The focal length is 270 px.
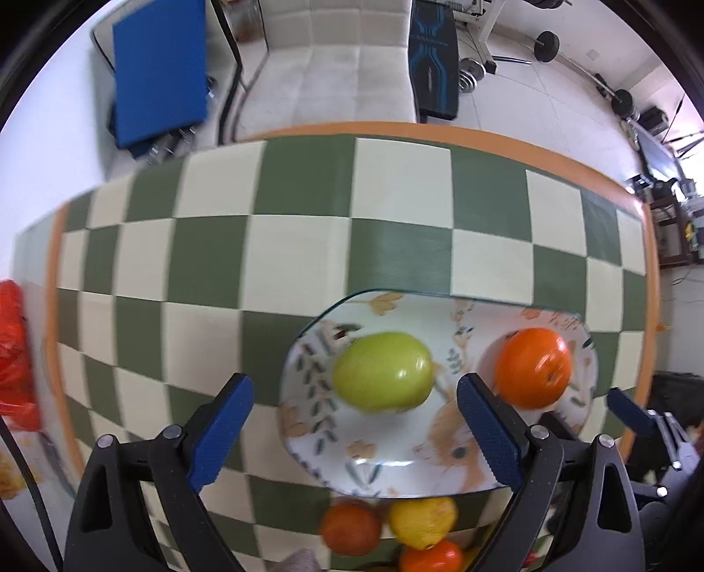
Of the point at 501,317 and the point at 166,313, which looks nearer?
the point at 501,317

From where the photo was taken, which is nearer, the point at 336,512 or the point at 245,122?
the point at 336,512

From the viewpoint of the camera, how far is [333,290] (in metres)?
0.197

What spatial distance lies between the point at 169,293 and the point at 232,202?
0.320ft

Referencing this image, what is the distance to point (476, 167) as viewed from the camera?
0.198 meters

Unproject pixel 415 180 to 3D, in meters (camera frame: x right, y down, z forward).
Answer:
(0.049, -0.094, 0.198)

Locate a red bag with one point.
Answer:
(16,352)

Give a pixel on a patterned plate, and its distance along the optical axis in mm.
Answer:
(396, 467), 183 mm

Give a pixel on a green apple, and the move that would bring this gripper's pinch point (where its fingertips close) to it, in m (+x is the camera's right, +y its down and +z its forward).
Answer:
[382,371], offset (0.015, 0.004, 0.010)

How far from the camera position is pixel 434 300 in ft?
0.560

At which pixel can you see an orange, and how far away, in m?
[533, 366], 0.146 m

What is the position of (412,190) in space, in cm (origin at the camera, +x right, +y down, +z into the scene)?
(4.6, -8.5, 19.8)

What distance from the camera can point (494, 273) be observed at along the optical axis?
0.647 feet

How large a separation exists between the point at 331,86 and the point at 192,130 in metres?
0.362

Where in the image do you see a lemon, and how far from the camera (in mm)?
[423,522], 148 mm

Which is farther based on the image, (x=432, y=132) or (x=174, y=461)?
(x=432, y=132)

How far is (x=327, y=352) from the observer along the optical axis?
18.2 cm

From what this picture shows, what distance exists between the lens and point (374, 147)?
0.198 metres

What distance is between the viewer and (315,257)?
7.77 inches

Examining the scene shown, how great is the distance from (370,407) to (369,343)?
0.126ft

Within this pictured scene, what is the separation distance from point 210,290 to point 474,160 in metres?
0.249

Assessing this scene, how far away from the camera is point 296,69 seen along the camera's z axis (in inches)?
20.03
